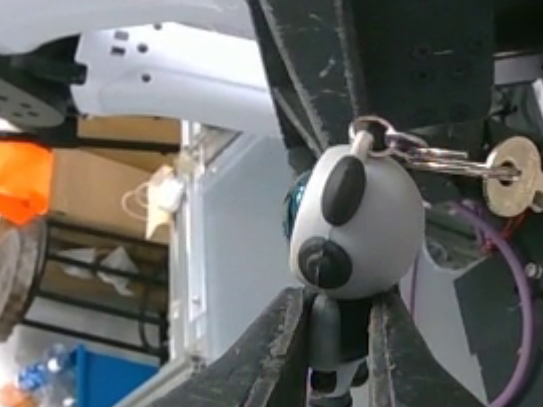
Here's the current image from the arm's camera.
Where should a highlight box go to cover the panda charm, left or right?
Right.
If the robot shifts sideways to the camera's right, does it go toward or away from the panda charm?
Toward.
